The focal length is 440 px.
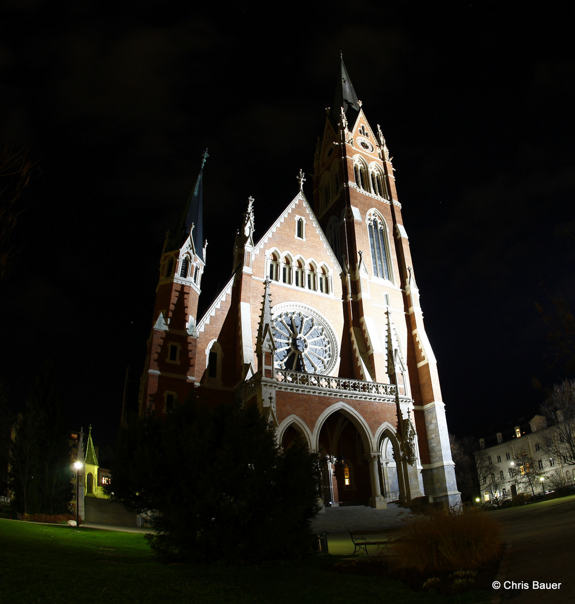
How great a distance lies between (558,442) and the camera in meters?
45.3

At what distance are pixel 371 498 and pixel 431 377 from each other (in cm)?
1020

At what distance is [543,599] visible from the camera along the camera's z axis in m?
5.30

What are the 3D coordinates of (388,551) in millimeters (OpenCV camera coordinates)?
(2098, 5209, 9109)

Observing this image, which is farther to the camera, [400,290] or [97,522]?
[400,290]

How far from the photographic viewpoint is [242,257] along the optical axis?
27438 millimetres

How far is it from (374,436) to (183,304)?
12.9 meters

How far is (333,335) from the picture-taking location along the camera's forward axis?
28406 millimetres

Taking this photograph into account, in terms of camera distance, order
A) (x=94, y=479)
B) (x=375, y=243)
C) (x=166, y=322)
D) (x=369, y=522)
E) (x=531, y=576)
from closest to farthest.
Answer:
(x=531, y=576) → (x=369, y=522) → (x=166, y=322) → (x=375, y=243) → (x=94, y=479)

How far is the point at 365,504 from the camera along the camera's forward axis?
2336 centimetres

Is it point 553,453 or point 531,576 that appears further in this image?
point 553,453

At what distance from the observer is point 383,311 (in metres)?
30.3

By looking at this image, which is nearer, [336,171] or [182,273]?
[182,273]

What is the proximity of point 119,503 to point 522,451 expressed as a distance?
176 ft

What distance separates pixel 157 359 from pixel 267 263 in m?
9.81

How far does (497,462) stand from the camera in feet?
191

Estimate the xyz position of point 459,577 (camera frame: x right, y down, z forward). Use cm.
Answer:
(279, 446, 708)

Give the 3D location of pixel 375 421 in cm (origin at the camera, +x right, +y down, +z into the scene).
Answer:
(442, 604, 2198)

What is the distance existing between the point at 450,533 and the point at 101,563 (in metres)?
7.29

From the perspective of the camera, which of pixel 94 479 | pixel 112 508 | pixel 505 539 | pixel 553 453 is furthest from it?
pixel 94 479

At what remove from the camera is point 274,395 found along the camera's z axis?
19.8 meters

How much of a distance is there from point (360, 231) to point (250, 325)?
13308 millimetres

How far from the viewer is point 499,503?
33000 mm
